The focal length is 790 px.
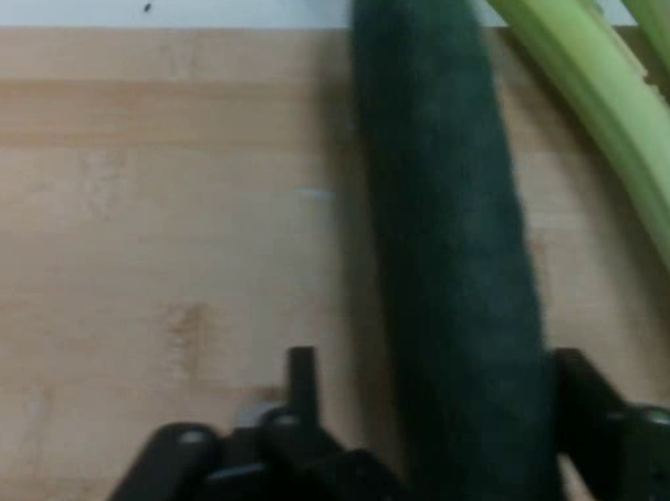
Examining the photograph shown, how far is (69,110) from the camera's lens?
0.768 ft

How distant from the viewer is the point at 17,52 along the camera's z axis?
24.0 centimetres

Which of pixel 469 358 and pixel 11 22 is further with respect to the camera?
pixel 11 22

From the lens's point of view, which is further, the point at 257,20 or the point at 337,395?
the point at 257,20

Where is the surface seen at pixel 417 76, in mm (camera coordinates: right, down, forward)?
(19, -41, 187)

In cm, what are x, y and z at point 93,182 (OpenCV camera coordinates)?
(-7.0, -2.0, 22.7)

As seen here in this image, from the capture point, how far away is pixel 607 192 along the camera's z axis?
0.227m

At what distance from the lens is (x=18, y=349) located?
21.1cm

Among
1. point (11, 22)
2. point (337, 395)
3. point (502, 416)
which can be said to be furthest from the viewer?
point (11, 22)

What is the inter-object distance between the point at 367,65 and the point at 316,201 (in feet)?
0.146

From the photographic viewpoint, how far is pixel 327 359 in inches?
8.31

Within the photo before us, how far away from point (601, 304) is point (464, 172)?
0.068 metres

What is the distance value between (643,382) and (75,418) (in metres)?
0.148

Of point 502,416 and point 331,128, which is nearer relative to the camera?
point 502,416

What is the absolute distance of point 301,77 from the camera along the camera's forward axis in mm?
239

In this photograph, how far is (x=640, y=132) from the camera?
0.212 m

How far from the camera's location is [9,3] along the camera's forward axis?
26.9 centimetres

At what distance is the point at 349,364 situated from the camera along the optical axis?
211 millimetres

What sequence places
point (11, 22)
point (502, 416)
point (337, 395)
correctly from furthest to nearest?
1. point (11, 22)
2. point (337, 395)
3. point (502, 416)

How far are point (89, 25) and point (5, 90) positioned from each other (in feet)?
0.149

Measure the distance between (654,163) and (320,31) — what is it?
10.4 cm

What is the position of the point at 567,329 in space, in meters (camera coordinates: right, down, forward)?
(0.062, 0.021, 0.215)

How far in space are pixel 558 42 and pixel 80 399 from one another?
6.47 inches
